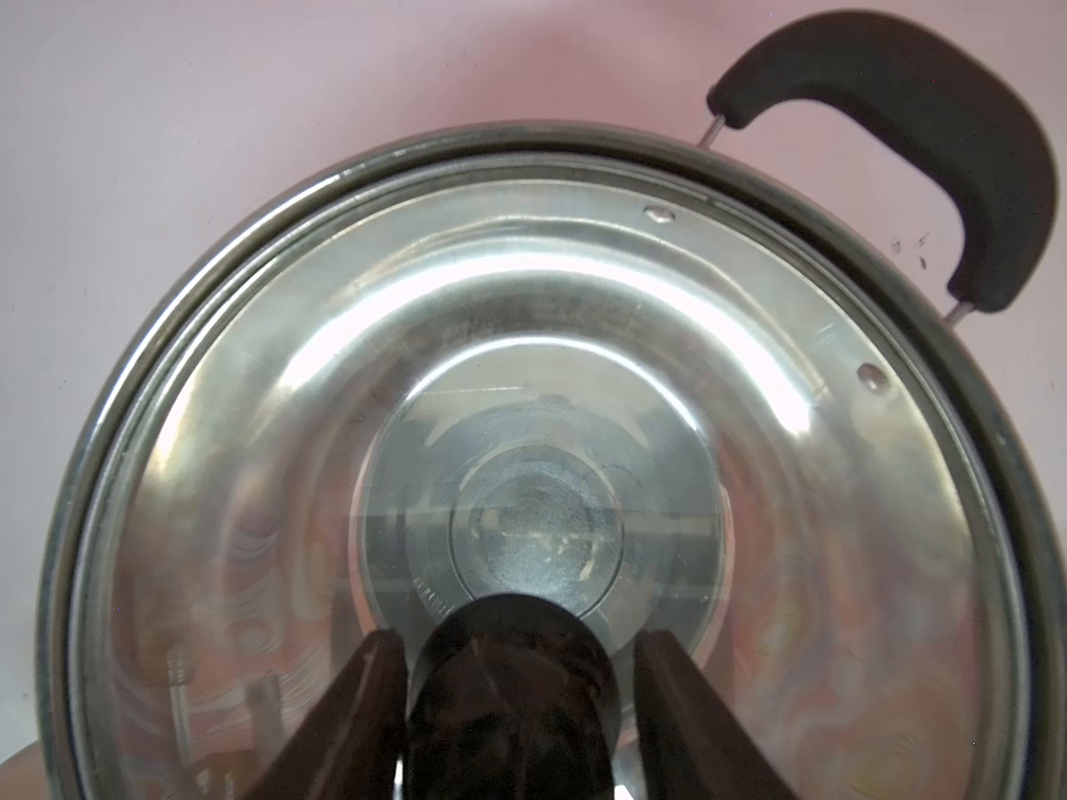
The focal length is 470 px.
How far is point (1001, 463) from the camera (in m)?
0.113
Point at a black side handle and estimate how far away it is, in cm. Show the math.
Position in the image: (864, 62)
Endpoints: (772, 33), (1046, 241)
Size in the image = √((1046 - 772)² + (241 - 33)²) = 344 px
Physical size ≈ 7.8 cm
Depth = focal length · physical size / size in the image = 470 · 7.8 / 344 = 10.7 cm
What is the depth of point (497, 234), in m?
0.148
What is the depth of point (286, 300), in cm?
15.6
